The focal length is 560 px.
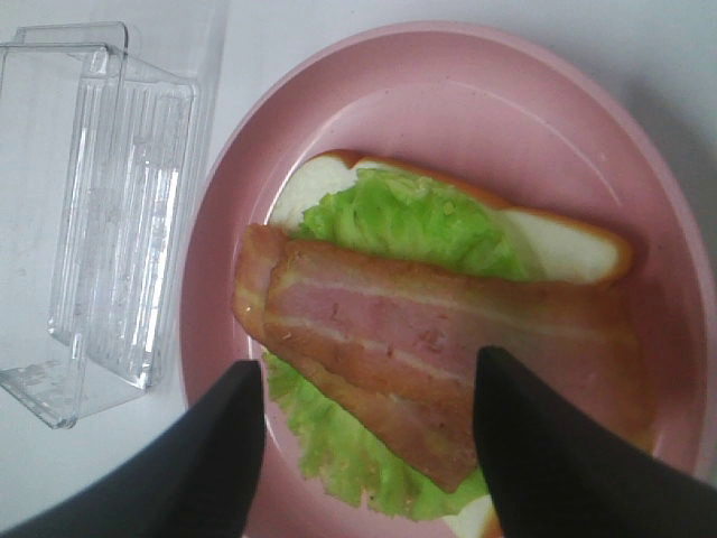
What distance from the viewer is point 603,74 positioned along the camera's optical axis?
0.590ft

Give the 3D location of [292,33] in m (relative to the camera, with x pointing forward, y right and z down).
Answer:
(0.257, -0.030, -0.098)

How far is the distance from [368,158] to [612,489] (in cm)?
15.3

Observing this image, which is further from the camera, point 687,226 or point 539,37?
point 539,37

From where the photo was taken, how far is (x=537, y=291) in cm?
15.6

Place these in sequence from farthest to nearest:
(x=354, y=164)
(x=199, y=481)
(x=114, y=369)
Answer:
(x=114, y=369) > (x=354, y=164) > (x=199, y=481)

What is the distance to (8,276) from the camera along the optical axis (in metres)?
0.394

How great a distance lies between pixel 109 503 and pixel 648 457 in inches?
2.73

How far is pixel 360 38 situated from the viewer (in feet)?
0.644

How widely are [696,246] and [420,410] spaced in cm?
9.1

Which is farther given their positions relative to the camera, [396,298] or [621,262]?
[396,298]

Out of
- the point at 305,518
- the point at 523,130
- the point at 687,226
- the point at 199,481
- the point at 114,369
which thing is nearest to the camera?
the point at 199,481

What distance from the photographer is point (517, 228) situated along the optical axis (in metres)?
0.166

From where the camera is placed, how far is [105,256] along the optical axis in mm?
336

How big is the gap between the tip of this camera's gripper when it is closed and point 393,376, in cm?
6.4

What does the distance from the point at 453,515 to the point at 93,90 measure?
1.035ft

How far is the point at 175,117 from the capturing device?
0.992ft

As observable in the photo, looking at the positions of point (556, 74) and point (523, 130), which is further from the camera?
point (523, 130)

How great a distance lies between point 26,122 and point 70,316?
14.6 cm

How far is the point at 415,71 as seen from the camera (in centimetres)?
19.9

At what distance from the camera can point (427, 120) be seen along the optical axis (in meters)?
0.205

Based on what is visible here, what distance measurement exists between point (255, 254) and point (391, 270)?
0.217 feet

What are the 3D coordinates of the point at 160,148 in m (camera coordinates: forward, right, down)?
(0.308, -0.109, -0.054)

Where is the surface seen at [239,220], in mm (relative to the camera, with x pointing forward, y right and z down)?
(249, -53, -12)

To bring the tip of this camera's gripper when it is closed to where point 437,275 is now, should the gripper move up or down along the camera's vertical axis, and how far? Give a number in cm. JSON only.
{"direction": "up", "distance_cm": 2.3}

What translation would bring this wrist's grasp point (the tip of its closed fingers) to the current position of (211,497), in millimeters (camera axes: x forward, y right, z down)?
(-38, -22, 5)

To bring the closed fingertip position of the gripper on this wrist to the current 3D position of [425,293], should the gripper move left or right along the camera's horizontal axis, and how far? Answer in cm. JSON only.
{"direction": "right", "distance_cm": 2.1}
